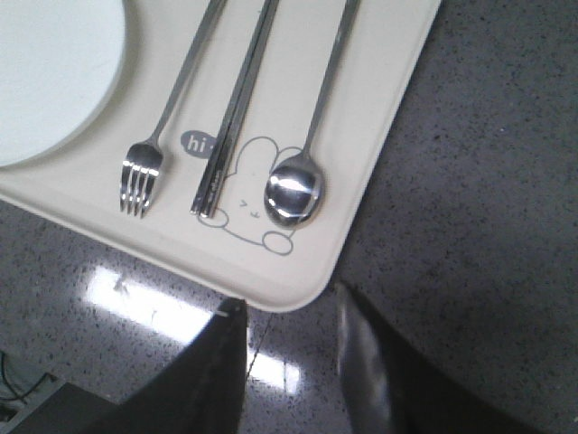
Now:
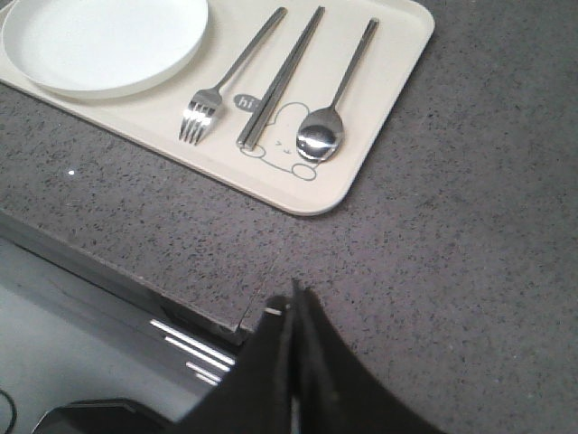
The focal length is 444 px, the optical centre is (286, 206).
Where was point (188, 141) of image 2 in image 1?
[132, 213]
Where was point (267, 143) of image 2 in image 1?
[230, 204]
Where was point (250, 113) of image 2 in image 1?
[204, 161]
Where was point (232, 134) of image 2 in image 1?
[185, 194]
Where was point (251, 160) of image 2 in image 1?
[212, 232]
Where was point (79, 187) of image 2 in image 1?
[20, 286]
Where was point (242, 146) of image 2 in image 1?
[199, 215]
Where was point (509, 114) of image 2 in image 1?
[543, 123]
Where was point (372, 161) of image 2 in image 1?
[361, 216]
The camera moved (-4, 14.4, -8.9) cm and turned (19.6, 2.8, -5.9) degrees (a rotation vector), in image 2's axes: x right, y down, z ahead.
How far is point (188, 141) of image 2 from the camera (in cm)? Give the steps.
Same point in image 1: (132, 213)
Lens distortion: small
Corrected for the turn = (132, 213) rotated by (-19.6, -2.8, 5.9) degrees = (89, 354)
Disparity in y = 354 - 141 = 213 px
Pixels from centre = 354 - 206 = 148 px
Depth = (focal length * move down - pixels from centre * move ahead) / disparity = (444 * 14.4 - 148 * (-8.9)) / 213 = (6393.6 - (-1317.2)) / 213 = 7710.8 / 213 = 36.2 cm
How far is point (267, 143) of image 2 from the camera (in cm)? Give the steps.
Same point in image 1: (230, 204)
Lens distortion: small
Corrected for the turn = (230, 204) rotated by (-19.6, -2.8, 5.9) degrees = (196, 355)
Disparity in y = 355 - 143 = 212 px
Pixels from centre = 355 - 206 = 149 px
Depth = (focal length * move down - pixels from centre * move ahead) / disparity = (444 * 14.4 - 149 * (-8.9)) / 212 = (6393.6 - (-1326.1)) / 212 = 7719.7 / 212 = 36.4 cm
